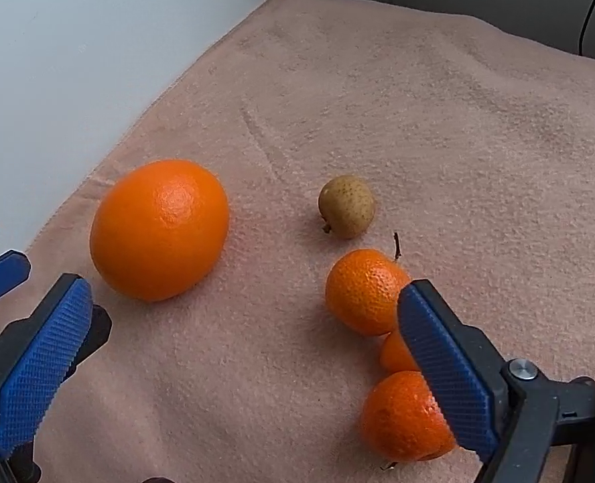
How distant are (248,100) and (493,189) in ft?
0.55

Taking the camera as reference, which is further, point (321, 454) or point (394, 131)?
point (394, 131)

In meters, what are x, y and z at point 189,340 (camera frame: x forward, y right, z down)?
(0.197, -0.052, 0.051)

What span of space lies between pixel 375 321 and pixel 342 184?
0.07m

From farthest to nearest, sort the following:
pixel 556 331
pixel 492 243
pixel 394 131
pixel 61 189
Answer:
pixel 61 189, pixel 394 131, pixel 492 243, pixel 556 331

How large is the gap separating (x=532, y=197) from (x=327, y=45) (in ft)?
0.58

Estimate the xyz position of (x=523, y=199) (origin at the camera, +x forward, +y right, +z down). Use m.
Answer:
(0.183, 0.113, -0.016)

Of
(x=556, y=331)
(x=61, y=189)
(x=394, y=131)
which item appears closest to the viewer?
(x=556, y=331)

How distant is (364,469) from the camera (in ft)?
0.50

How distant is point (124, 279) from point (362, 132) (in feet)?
0.49

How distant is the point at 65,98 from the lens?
21.8 centimetres

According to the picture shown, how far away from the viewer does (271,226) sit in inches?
8.58

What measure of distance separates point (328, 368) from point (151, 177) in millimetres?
119

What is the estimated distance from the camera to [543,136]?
0.19 m

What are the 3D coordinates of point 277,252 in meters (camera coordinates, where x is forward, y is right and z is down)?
(0.210, -0.010, 0.006)

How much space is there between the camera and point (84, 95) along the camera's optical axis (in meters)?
0.23

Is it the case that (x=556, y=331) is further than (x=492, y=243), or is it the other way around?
(x=492, y=243)

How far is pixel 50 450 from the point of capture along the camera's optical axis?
7.05 inches

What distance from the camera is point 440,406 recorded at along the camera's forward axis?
88mm

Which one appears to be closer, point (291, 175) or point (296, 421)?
point (296, 421)

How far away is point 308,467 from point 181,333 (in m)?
0.09

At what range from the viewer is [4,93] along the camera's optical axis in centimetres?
18.2

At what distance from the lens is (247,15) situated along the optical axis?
12.05 inches
